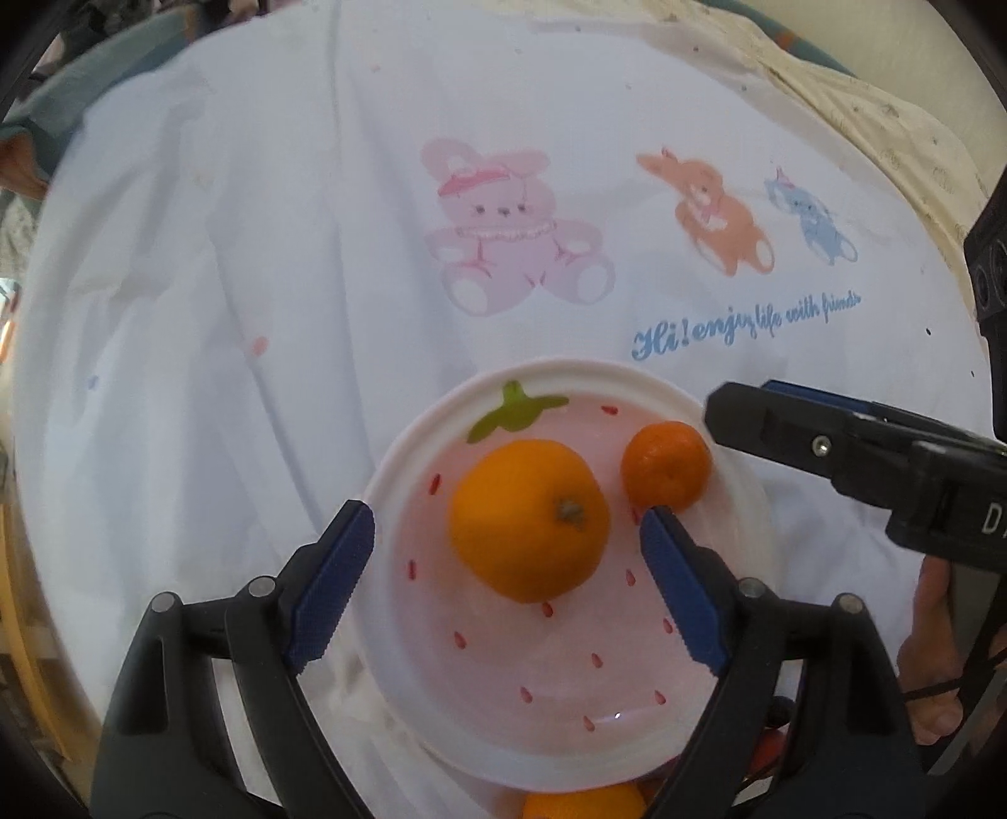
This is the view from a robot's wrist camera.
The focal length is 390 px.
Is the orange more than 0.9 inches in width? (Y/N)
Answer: Y
